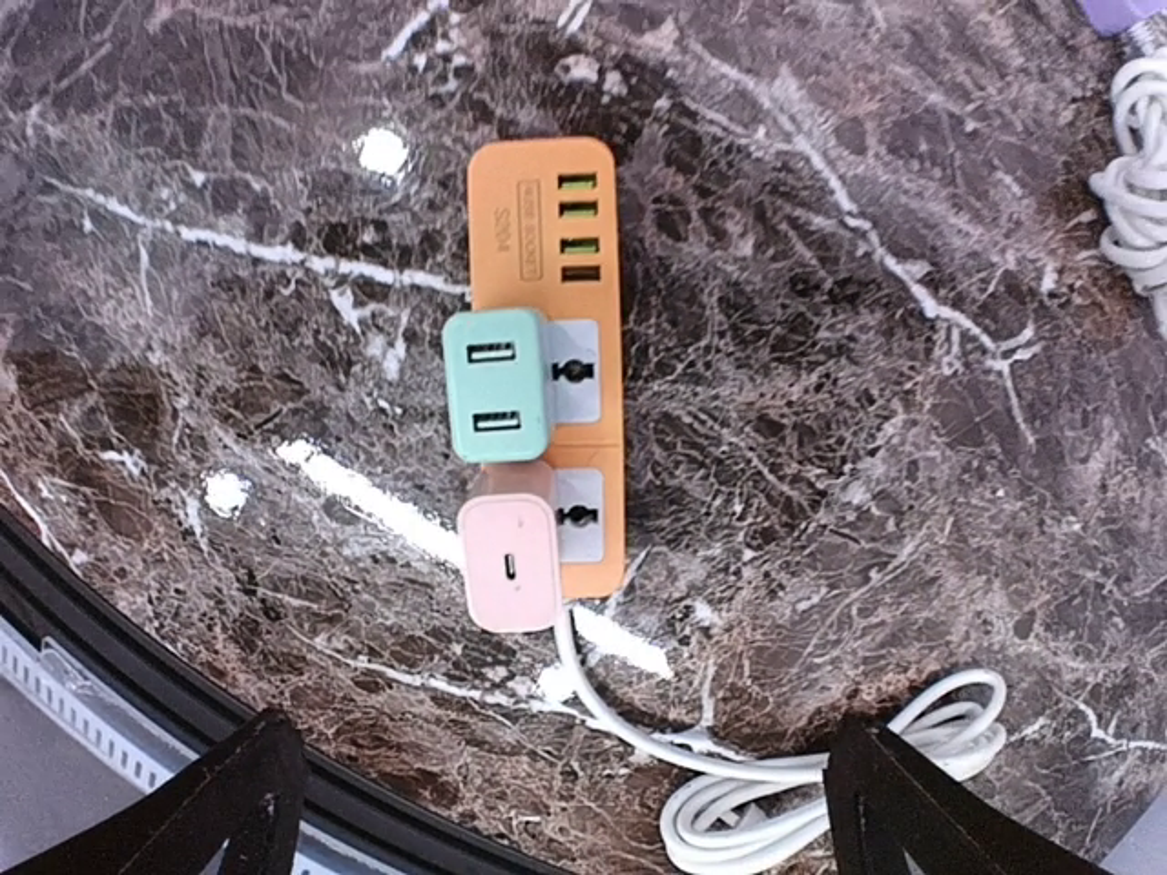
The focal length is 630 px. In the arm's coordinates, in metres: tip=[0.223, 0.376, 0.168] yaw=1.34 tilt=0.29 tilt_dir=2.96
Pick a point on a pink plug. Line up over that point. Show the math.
Pink plug: pixel (507, 529)
Where the gripper would land: (575, 534)
Error right in the picture: about -0.018 m
Error up in the picture: about 0.015 m
Picture right, in the arm's axes = (cos(yaw), sin(yaw)) = (cos(1.34), sin(1.34)) = (0.229, 0.973)
Picture up, in the arm's axes = (-sin(yaw), cos(yaw)) = (-0.973, 0.229)
Move = error right * picture right + error up * picture up = -0.018 * (0.229, 0.973) + 0.015 * (-0.973, 0.229) = (-0.019, -0.014) m
New position = tip + move = (0.223, 0.376) + (-0.019, -0.014) = (0.204, 0.362) m
Distance to move = sqrt((-0.019)^2 + (-0.014)^2) = 0.024 m
Lined up before the move (within 0.02 m)? 0.024 >= 0.02, so no
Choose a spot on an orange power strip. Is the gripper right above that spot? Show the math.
Orange power strip: pixel (544, 228)
Where the gripper would land: (575, 534)
Error right in the picture: about -0.009 m
Error up in the picture: about 0.103 m
Picture right, in the arm's axes = (cos(yaw), sin(yaw)) = (cos(1.34), sin(1.34)) = (0.229, 0.973)
Picture up, in the arm's axes = (-sin(yaw), cos(yaw)) = (-0.973, 0.229)
Move = error right * picture right + error up * picture up = -0.009 * (0.229, 0.973) + 0.103 * (-0.973, 0.229) = (-0.102, 0.015) m
New position = tip + move = (0.223, 0.376) + (-0.102, 0.015) = (0.121, 0.391) m
Distance to move = sqrt((-0.102)^2 + 0.015^2) = 0.103 m
Lined up (within 0.02 m)? 0.103 >= 0.02, so no
